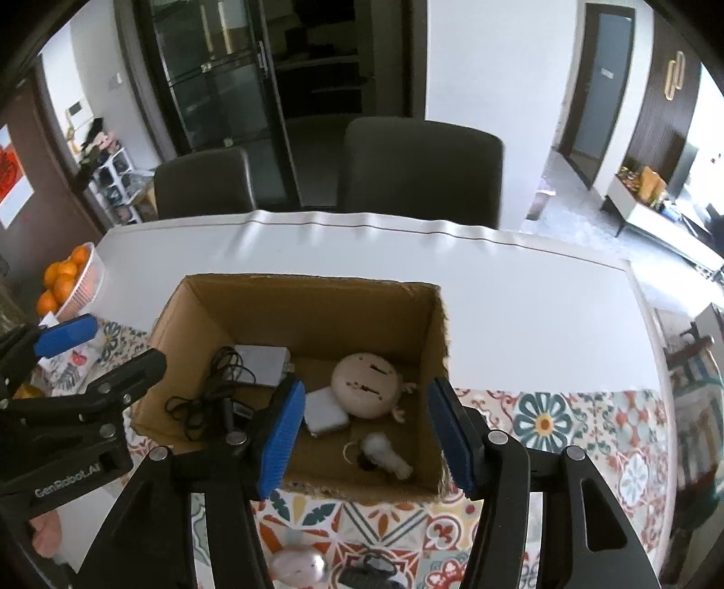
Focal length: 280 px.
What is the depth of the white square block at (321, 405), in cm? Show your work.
Real size ≈ 4.5 cm
Edge pixels: (316, 390), (331, 431)
Apparent size = sqrt((331 - 316)^2 + (431 - 390)^2) = 44 px
Distance from the camera = focal length * real size / apparent size = 280 * 4.5 / 44 = 28.6 cm
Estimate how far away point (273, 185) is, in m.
1.584
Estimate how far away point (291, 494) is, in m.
0.254
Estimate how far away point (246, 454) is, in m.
0.074
